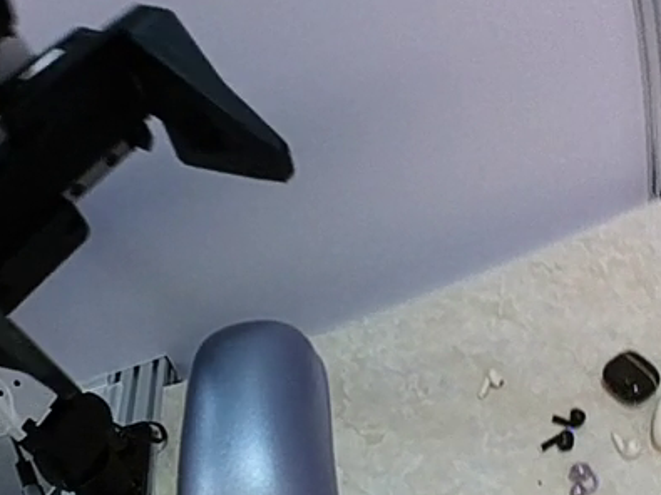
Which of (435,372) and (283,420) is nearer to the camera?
(283,420)

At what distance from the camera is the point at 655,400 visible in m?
0.454

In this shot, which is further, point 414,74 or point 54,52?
point 414,74

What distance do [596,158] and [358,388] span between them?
1.396 feet

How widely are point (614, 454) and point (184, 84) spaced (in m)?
0.447

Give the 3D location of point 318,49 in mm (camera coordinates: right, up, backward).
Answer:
(-9, 204, -568)

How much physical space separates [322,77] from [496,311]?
0.316 m

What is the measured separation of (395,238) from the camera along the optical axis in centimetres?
69.3

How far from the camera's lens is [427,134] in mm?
636

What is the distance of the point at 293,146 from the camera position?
2.019 ft

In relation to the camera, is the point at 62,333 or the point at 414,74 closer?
the point at 414,74

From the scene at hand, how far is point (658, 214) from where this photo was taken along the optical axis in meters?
0.656

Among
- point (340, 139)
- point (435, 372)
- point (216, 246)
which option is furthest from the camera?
point (216, 246)

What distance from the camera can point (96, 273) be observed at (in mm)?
655

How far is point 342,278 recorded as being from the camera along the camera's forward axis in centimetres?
70.8

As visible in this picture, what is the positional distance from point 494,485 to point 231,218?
400mm

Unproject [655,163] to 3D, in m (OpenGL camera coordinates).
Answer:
(0.451, 0.116, -0.701)

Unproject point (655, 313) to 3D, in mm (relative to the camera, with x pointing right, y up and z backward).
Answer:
(343, -66, -535)

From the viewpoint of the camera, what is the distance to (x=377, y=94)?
603 mm

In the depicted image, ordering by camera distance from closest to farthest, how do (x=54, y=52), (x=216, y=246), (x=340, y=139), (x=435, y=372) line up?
(x=54, y=52)
(x=435, y=372)
(x=340, y=139)
(x=216, y=246)

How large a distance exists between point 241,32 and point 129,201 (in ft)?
0.748

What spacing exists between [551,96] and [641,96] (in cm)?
14.6

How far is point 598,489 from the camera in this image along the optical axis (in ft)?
1.337
